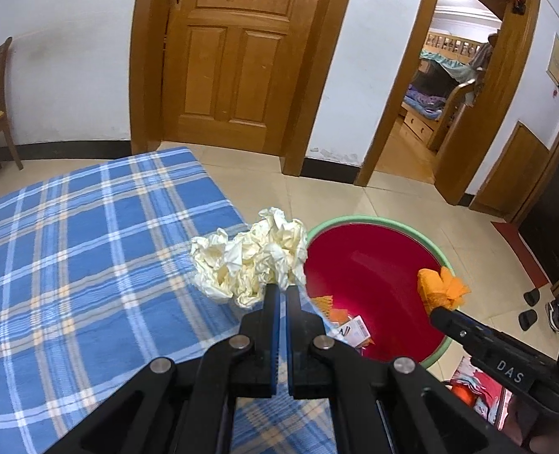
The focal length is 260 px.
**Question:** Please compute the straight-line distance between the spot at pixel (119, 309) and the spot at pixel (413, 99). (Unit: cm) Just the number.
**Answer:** 428.3

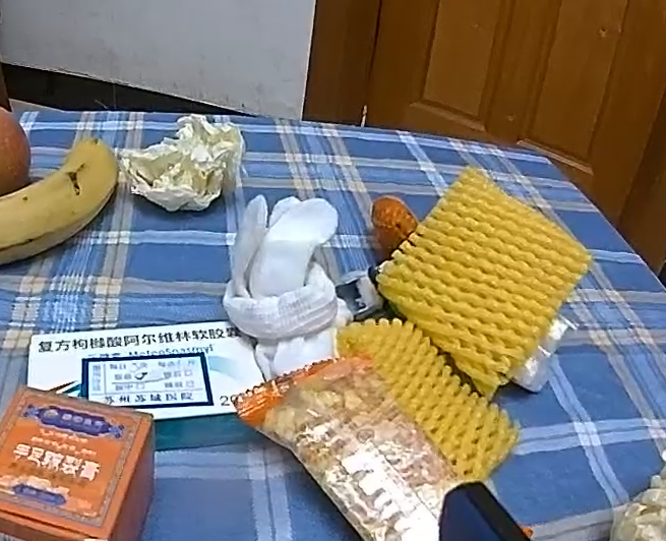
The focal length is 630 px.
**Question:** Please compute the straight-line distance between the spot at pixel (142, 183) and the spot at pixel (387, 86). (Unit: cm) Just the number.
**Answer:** 144.7

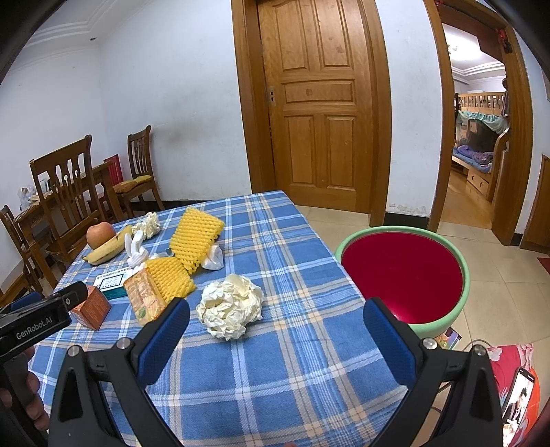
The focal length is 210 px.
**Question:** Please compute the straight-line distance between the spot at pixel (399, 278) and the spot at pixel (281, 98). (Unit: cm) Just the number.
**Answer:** 149.8

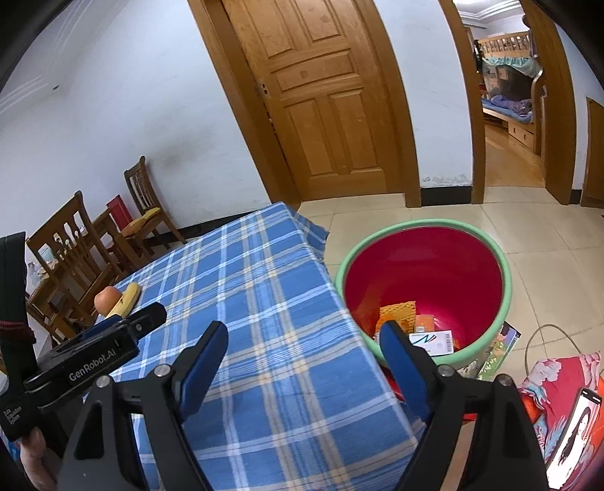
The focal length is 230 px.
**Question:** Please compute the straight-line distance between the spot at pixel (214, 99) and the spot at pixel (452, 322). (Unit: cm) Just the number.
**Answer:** 159.0

